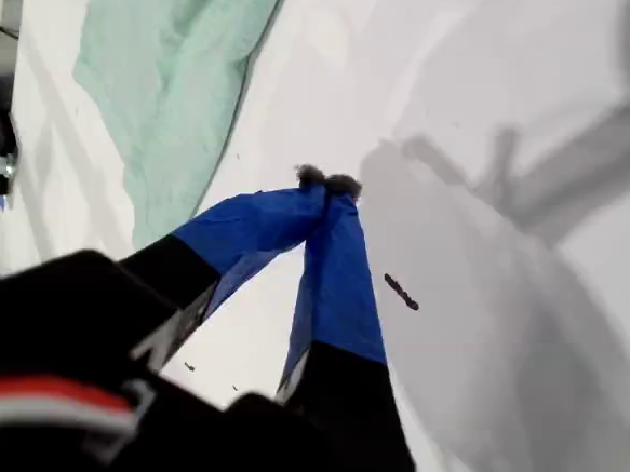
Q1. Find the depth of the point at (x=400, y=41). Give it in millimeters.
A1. Around 171 millimeters

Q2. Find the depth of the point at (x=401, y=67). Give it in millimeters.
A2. Around 172 millimeters

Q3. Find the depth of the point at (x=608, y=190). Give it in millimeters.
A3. Around 130 millimeters

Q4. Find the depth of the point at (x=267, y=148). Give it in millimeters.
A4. Around 231 millimeters

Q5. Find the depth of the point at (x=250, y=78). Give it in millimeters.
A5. Around 234 millimeters

